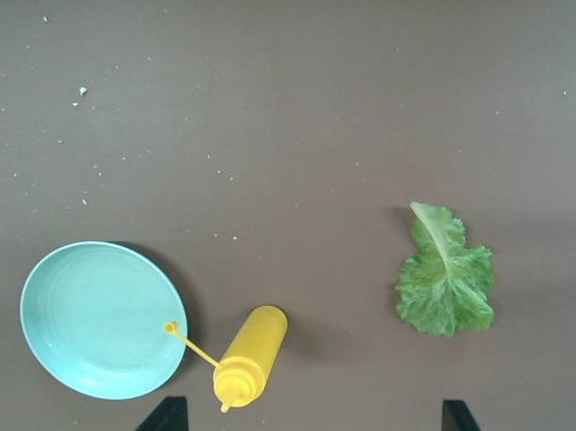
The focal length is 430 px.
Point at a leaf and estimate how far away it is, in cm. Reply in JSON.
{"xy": [445, 283], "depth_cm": 48.8}
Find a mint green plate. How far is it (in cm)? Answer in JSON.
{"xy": [100, 303], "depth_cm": 52.2}
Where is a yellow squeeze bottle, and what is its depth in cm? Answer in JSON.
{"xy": [241, 373], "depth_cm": 37.7}
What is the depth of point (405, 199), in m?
0.49
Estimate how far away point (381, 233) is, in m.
0.50
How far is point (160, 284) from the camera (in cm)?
51.1
